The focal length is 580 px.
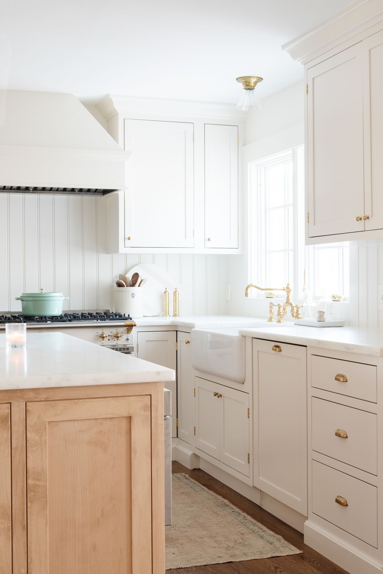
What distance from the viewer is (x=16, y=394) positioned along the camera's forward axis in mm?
1558

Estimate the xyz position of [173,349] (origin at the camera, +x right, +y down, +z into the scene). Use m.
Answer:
(-0.13, 0.43, 4.05)

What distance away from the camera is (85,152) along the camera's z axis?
3.88 meters

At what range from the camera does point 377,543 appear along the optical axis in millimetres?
2184

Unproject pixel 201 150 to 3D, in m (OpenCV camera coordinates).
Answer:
(0.07, -1.02, 4.38)

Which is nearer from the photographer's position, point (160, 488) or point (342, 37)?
point (160, 488)

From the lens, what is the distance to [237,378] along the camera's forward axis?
3.19 m

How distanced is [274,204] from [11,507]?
3.16 metres

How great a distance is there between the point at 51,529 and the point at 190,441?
237 cm

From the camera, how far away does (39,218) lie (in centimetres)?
436

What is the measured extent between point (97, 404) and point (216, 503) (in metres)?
1.82

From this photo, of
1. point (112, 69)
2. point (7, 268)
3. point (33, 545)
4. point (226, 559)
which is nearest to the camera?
point (33, 545)

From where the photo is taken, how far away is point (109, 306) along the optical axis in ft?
14.8

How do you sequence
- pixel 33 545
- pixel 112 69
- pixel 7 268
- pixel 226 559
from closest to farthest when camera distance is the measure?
pixel 33 545 < pixel 226 559 < pixel 112 69 < pixel 7 268

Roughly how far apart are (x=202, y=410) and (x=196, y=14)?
229cm

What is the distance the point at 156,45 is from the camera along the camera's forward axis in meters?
3.19

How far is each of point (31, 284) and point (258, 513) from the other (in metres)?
2.34

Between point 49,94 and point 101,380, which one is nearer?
point 101,380

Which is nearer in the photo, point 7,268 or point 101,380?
point 101,380

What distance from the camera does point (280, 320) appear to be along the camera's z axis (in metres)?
3.79

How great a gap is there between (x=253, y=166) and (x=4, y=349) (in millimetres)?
2800

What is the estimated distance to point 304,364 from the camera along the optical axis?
8.73 ft

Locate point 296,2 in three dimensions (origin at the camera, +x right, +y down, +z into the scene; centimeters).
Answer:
(48, -131, 268)
